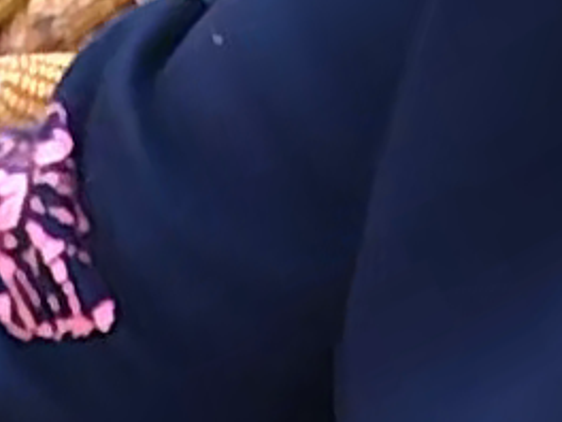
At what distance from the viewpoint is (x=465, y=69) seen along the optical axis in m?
0.220

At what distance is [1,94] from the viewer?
25.68 inches

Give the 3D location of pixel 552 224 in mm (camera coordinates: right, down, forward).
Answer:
(39, 2, 210)

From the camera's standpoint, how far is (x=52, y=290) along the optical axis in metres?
0.277

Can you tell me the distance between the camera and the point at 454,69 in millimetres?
221

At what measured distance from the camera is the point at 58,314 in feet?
0.905

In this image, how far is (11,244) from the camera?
0.282m

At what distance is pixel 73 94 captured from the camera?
0.979 feet

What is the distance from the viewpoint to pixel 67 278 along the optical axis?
27.6 cm

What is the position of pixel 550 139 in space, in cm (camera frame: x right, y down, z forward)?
(3.9, -1.1, 21.1)

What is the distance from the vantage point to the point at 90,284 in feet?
0.901
